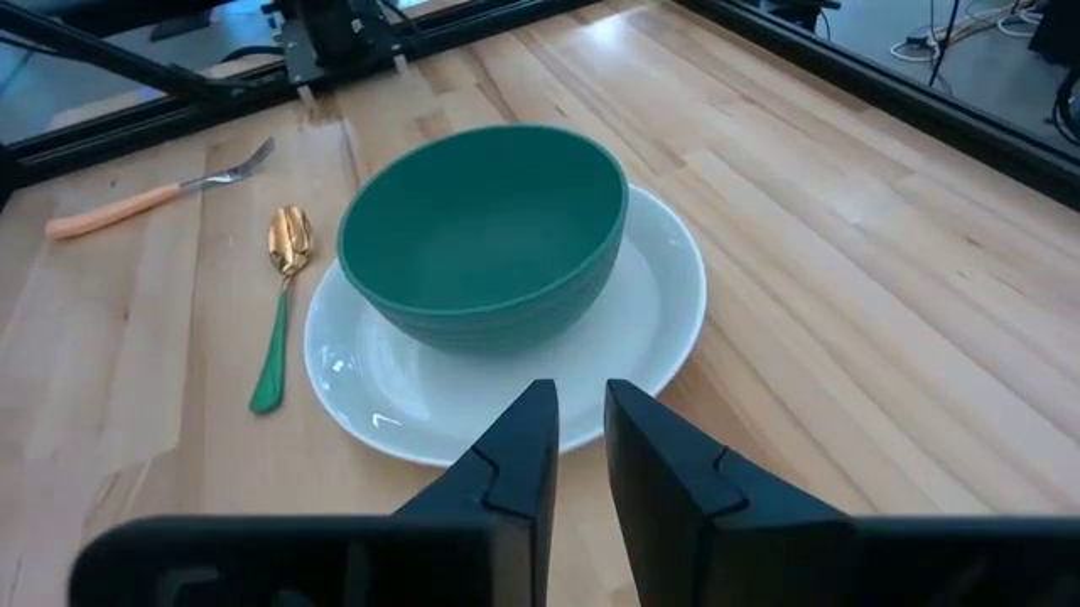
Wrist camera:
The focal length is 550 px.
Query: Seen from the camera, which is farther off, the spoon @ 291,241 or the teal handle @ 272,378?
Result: spoon
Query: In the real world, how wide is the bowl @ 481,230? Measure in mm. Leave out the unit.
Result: 142
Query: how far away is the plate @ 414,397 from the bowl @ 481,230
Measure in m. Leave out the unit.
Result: 0.116
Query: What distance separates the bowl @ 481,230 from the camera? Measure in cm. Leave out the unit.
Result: 34.8
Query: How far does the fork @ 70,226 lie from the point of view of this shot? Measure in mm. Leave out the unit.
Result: 470
